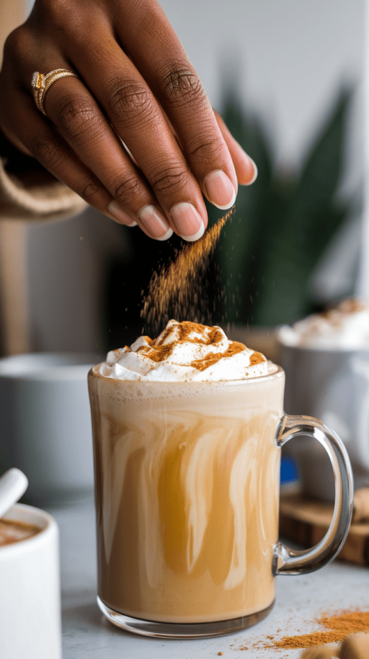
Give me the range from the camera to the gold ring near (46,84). Around 41.4 centimeters
